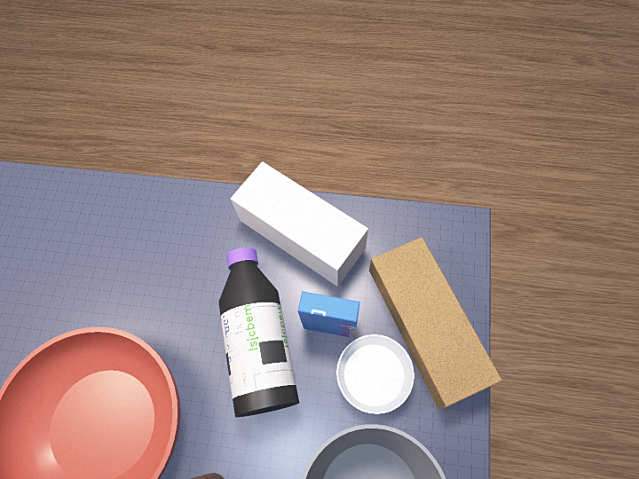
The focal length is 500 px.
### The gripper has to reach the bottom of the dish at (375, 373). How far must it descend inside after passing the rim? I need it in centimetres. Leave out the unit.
1.5

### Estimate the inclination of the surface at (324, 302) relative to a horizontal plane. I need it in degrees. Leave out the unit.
0

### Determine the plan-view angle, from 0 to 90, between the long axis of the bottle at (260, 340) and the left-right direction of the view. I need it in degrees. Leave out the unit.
78

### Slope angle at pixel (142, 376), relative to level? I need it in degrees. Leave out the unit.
28

